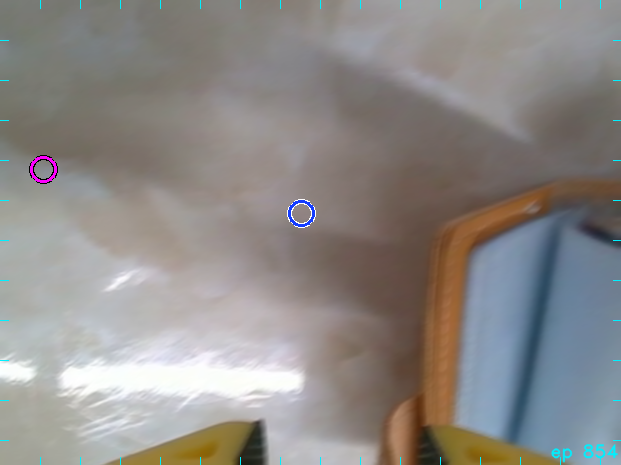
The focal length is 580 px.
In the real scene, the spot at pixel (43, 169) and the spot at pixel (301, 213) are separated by 5.9 cm, point to point.
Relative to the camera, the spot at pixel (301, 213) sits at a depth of 14.6 cm.
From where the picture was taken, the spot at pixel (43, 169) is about 12.7 cm away.
